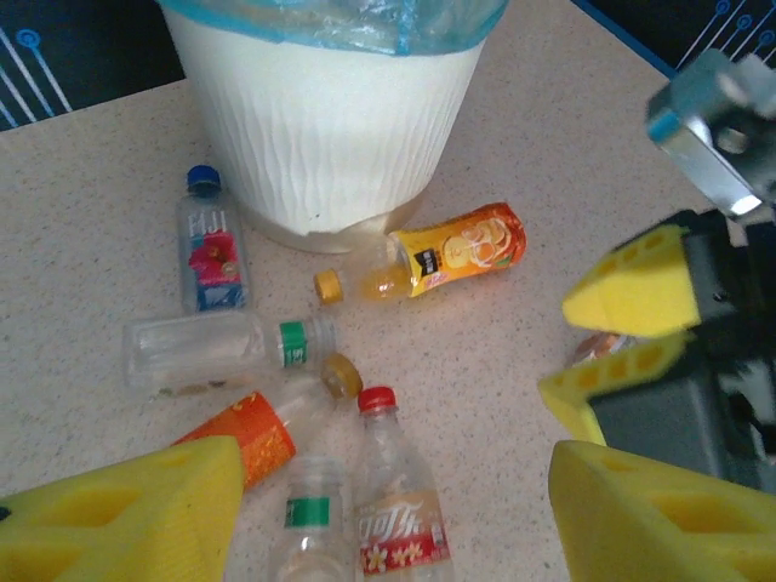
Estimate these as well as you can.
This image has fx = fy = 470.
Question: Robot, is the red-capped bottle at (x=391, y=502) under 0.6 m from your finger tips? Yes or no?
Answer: yes

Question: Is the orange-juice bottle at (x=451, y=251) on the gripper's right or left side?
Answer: Right.

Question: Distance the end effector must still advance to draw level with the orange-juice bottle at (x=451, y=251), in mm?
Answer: The orange-juice bottle at (x=451, y=251) is 331 mm ahead.

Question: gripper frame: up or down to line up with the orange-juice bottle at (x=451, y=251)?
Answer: It's down.

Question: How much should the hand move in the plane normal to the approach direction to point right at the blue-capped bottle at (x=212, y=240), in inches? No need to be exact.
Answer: You'd move 6 in to the left and 3 in down.

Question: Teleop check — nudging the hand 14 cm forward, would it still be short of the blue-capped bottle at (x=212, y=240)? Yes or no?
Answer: yes

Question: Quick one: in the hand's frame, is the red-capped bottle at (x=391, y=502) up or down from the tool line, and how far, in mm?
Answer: The gripper's vertical error to the red-capped bottle at (x=391, y=502), expressed in its own frame, is 199 mm down.

